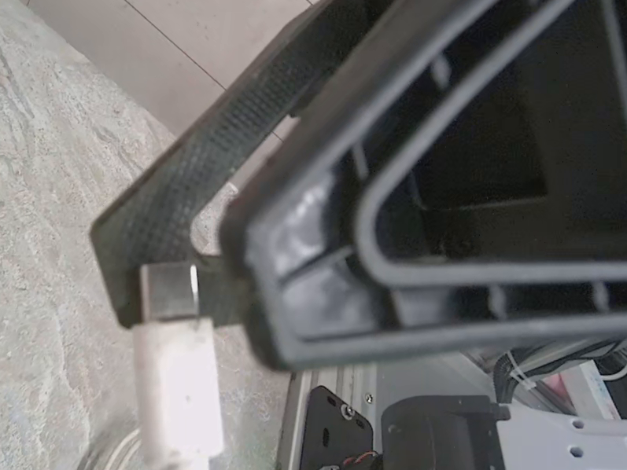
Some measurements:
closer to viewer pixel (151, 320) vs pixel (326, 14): pixel (151, 320)
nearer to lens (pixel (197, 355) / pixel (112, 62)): pixel (197, 355)
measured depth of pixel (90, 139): 42.8cm
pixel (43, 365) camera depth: 30.7cm
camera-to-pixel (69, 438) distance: 30.0cm
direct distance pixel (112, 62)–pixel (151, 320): 51.9cm
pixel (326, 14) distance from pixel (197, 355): 6.8cm
